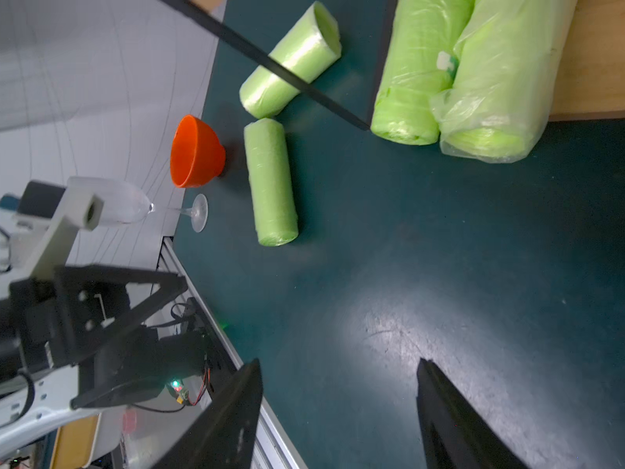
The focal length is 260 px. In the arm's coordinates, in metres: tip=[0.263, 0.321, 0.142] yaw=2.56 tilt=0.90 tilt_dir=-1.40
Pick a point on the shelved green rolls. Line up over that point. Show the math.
Shelved green rolls: at (478, 81)
Going straight down, the gripper lands at: (456, 328)
Gap right in the picture ≈ 0.037 m
Gap up in the picture ≈ 0.132 m
Picture right, in the arm's axes = (cos(yaw), sin(yaw)) = (cos(2.56), sin(2.56)) = (-0.836, 0.549)
Picture up, in the arm's axes = (-sin(yaw), cos(yaw)) = (-0.549, -0.836)
Move = gap right · picture right + gap up · picture up = 0.037 · (-0.836, 0.549) + 0.132 · (-0.549, -0.836) = (-0.103, -0.090) m
Goal = tip + move = (0.263, 0.321) + (-0.103, -0.090) = (0.160, 0.231) m
Length of the move = √((-0.103)² + (-0.090)²) = 0.137 m
Lined up to begin with (within 0.02 m)? 0.137 ≥ 0.02, so no
